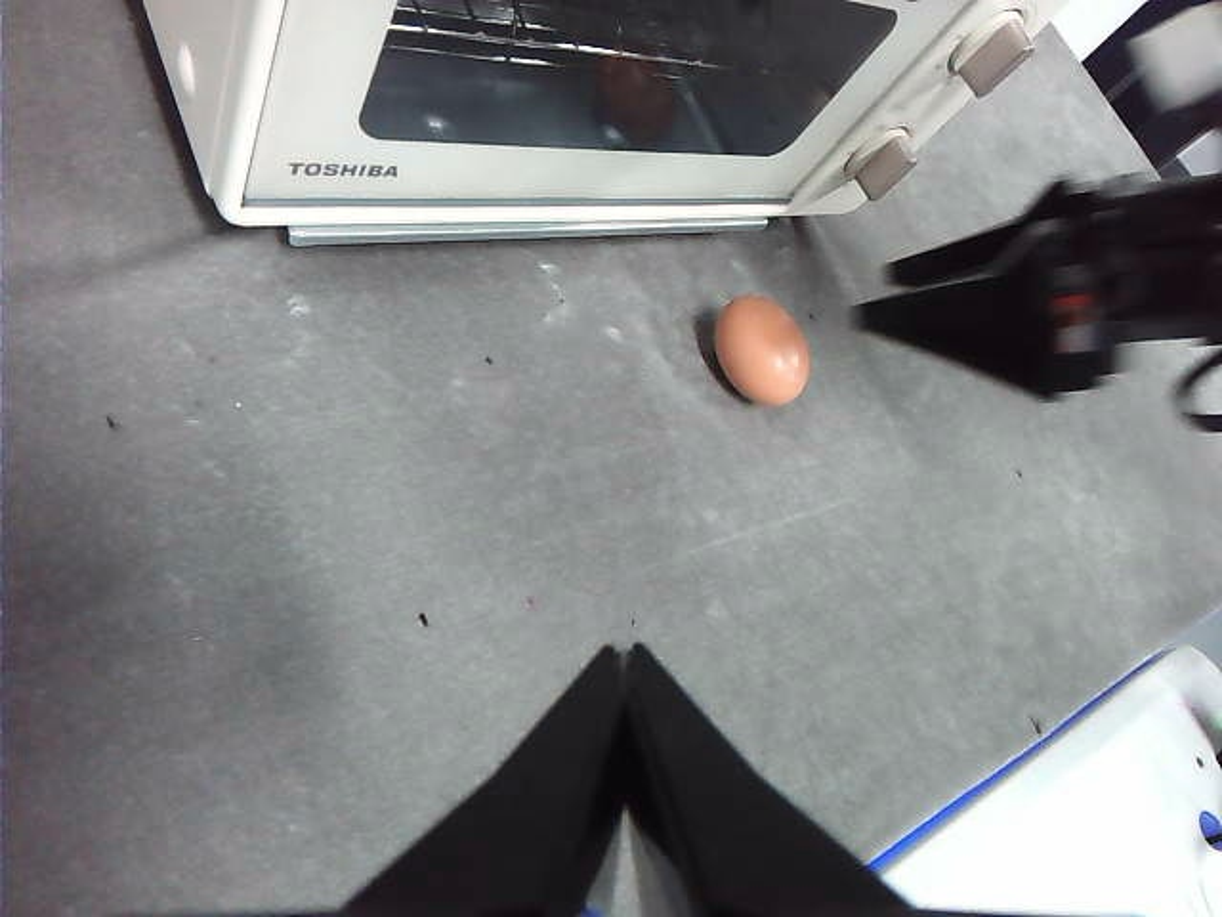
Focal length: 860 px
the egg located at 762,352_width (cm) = 4.7
